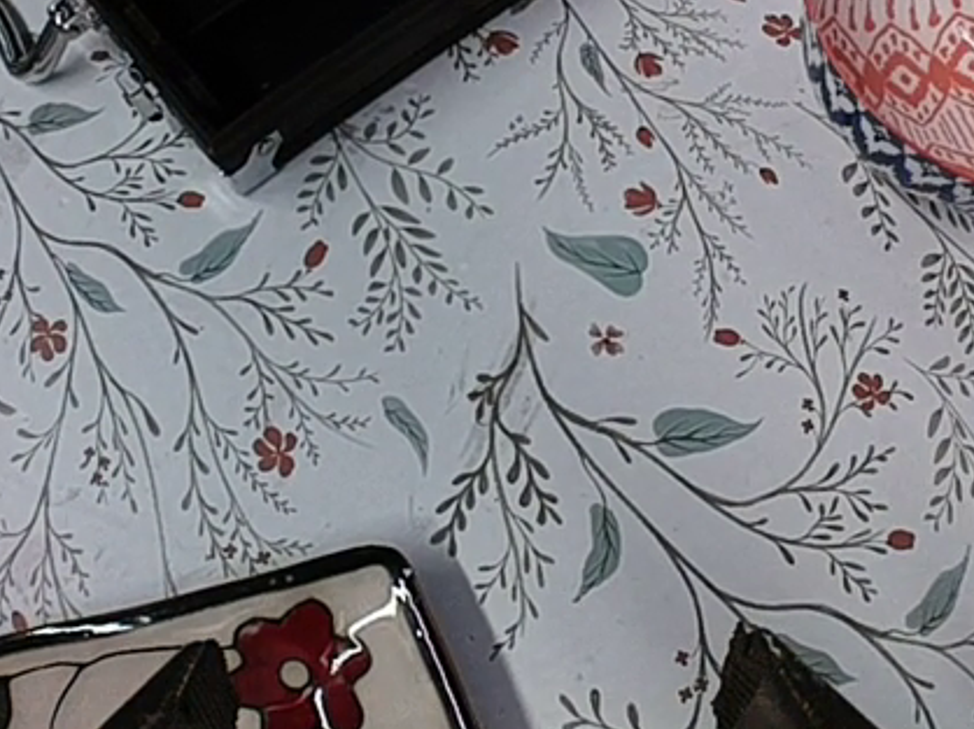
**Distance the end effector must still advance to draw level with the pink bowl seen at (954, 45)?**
21 cm

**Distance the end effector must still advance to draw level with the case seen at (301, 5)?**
23 cm

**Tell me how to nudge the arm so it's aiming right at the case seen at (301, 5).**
Left: 6 cm, then up: 6 cm

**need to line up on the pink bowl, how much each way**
Right: 19 cm, then up: 6 cm

